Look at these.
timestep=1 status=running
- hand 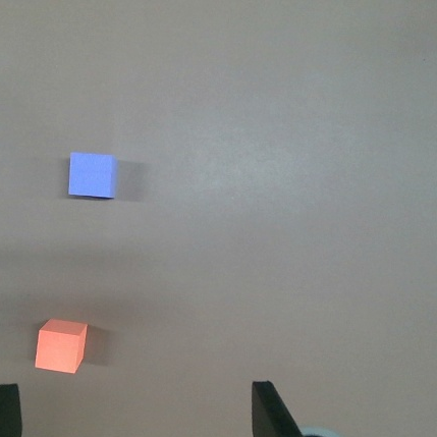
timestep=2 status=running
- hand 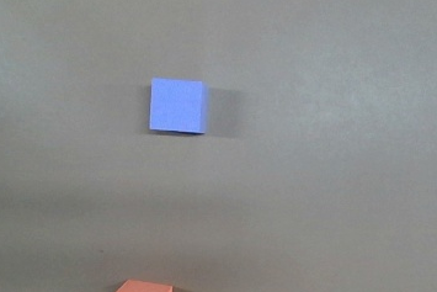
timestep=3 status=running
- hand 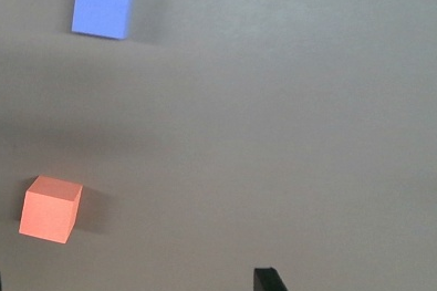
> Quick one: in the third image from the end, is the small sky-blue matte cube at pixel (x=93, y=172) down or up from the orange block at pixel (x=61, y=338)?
up
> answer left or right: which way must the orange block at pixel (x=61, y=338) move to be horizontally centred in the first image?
right
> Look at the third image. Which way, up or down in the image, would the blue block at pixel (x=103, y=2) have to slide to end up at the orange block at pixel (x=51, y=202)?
down
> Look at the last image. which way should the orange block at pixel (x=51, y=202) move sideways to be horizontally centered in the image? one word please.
right
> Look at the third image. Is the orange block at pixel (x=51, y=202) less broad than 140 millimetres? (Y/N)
Y
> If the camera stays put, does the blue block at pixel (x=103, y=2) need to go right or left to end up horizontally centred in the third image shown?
right
